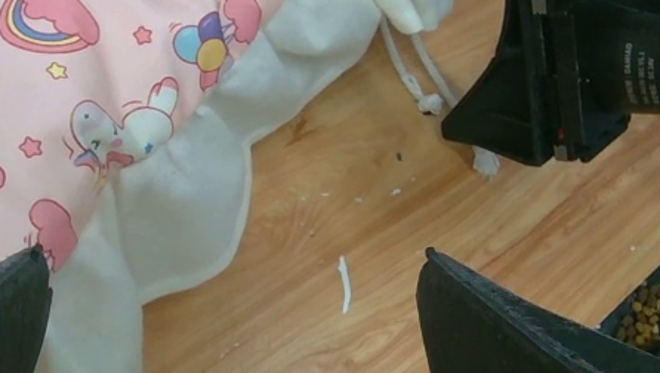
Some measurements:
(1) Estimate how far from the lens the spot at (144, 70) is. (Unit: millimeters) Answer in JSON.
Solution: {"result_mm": 219}
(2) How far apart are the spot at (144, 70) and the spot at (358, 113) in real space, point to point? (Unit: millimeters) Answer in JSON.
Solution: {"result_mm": 226}
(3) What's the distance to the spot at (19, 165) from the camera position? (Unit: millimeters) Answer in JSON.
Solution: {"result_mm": 180}
